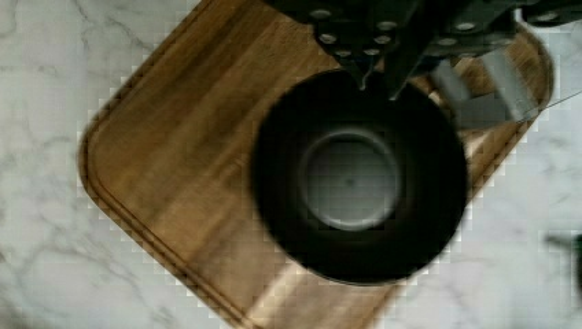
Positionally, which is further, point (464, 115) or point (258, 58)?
point (258, 58)

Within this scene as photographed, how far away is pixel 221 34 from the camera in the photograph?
41.2 centimetres

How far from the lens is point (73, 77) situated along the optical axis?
1.383 ft

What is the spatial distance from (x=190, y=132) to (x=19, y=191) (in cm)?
17.4

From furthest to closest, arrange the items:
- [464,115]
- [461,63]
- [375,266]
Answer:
[461,63]
[464,115]
[375,266]

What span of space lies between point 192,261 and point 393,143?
0.210 metres

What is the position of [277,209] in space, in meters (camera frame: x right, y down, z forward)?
(-0.016, 0.041, 0.357)

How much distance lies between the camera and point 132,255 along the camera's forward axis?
397mm

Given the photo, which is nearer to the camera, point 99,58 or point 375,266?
point 375,266

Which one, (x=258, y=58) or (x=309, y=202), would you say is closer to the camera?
(x=309, y=202)

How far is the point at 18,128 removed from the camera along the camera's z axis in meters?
0.414

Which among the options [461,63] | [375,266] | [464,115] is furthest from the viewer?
[461,63]

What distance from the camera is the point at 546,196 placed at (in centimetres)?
40.5

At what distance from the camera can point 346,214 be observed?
383 millimetres

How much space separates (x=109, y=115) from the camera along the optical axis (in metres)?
0.400

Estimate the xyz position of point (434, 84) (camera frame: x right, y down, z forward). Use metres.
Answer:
(0.127, -0.071, 0.394)

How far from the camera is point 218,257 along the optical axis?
0.383 metres

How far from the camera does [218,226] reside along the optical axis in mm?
387

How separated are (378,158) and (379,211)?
1.92 inches

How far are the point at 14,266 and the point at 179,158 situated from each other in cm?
18.5

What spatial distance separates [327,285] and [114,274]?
0.648 feet

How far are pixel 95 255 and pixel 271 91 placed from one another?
226 mm

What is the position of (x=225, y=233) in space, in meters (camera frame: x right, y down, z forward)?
(-0.065, 0.067, 0.386)
